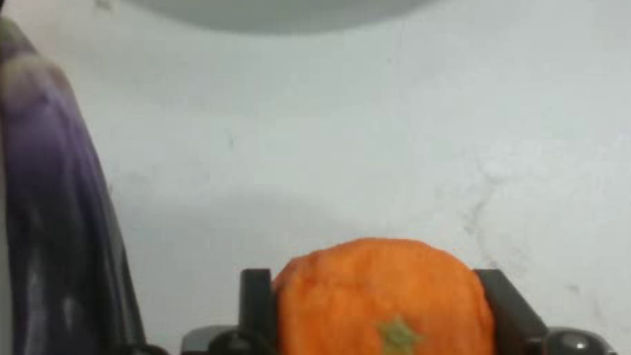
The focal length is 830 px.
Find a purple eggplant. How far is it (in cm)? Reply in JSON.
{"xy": [73, 299], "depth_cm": 22.0}
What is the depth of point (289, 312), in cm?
16.0
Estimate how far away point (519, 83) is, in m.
0.275
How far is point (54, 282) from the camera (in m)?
0.221
